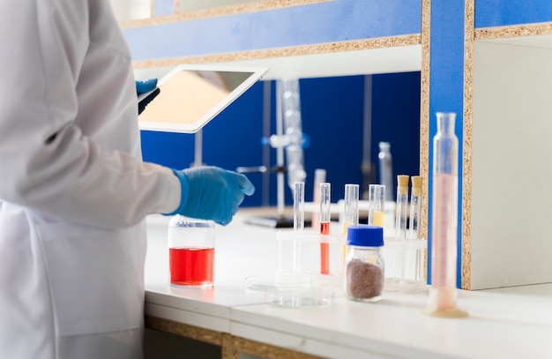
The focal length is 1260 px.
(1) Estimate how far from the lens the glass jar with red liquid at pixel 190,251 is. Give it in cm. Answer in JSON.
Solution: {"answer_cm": 185.5}
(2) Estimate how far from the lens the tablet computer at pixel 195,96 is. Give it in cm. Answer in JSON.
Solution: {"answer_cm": 210.1}
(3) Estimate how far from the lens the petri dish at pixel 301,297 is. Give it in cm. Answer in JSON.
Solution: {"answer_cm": 172.4}
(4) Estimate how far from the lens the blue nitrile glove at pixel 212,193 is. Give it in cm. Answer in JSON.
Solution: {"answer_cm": 178.0}
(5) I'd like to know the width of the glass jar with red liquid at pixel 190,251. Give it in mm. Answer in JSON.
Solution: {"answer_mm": 67}
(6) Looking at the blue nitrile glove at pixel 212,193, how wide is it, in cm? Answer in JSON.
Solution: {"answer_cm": 10.2}
